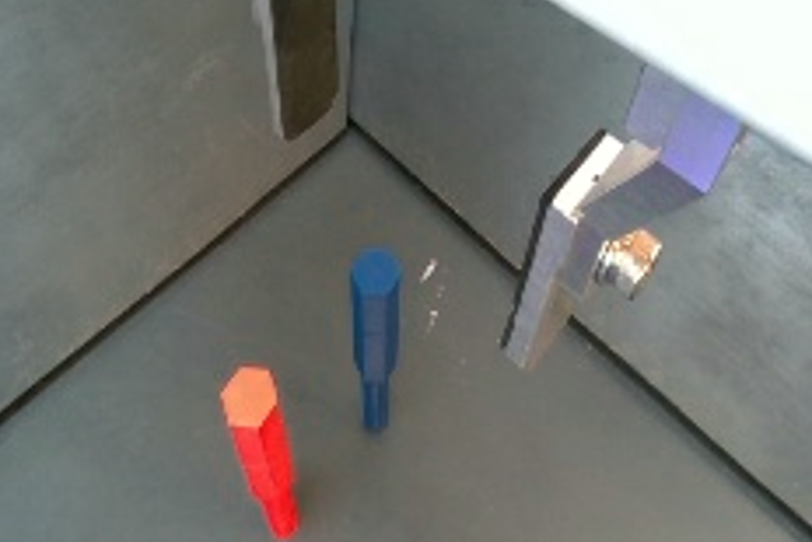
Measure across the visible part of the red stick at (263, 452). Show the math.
Actual span ≈ 2.2 cm
Endpoints: (238, 458), (289, 446)
Span in the image = √((289 - 238)² + (458 - 446)²) = 52 px
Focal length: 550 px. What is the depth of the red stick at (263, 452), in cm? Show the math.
Distance = focal length · actual span / span in the image = 550 · 2.2 / 52 = 23.3 cm
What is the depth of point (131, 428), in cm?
32.2
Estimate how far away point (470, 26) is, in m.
0.370
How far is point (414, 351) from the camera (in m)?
0.348
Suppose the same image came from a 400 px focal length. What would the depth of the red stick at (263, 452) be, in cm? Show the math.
Distance = focal length · actual span / span in the image = 400 · 2.2 / 52 = 16.9 cm
